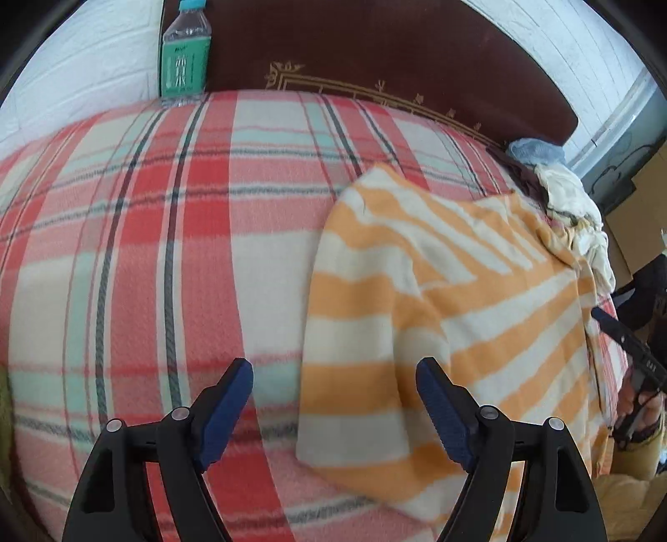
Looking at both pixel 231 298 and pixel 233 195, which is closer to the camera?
pixel 231 298

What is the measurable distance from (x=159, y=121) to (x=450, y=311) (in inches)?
12.98

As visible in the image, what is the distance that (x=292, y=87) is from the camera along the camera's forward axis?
0.898ft

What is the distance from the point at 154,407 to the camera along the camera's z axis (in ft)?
0.32

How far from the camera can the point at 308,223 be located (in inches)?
6.76

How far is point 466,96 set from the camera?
0.31 metres

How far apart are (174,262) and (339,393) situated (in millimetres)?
122

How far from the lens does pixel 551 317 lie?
0.22m

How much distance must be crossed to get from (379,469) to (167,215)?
20.4 cm

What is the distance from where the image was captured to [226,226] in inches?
6.03

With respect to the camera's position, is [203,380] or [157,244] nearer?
[203,380]

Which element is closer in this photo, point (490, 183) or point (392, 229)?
point (392, 229)

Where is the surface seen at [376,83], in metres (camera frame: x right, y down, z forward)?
(0.062, -0.315, 0.287)

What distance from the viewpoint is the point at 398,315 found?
14.8 centimetres

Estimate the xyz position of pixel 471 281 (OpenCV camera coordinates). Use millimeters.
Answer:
(112, -10, 190)

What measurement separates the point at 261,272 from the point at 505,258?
0.778ft

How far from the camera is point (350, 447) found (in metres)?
0.11
